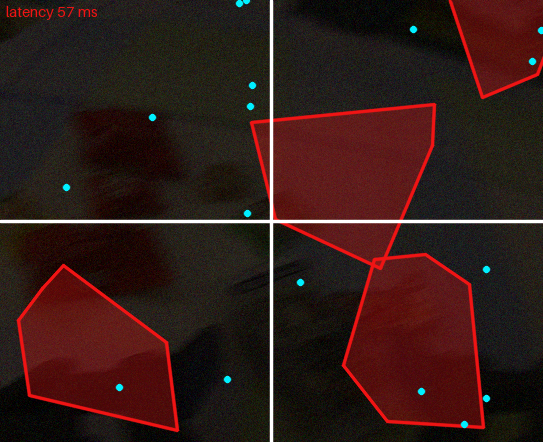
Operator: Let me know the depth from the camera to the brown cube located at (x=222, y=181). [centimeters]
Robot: 23.4
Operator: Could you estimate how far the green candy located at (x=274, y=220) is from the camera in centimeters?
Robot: 21.4
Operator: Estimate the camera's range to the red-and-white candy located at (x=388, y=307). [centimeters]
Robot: 18.1
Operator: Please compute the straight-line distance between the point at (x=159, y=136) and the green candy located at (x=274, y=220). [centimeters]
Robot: 8.2
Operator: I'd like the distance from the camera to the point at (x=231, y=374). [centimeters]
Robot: 16.6
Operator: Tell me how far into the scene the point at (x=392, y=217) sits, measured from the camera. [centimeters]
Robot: 25.0
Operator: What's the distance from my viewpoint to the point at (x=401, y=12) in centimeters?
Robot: 48.4
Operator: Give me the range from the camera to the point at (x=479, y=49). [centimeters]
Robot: 47.8
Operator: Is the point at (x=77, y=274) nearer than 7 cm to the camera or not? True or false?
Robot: False
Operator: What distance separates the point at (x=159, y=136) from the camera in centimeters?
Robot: 23.4
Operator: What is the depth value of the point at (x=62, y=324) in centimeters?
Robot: 16.9
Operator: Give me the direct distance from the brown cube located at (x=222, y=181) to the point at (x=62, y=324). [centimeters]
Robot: 11.2
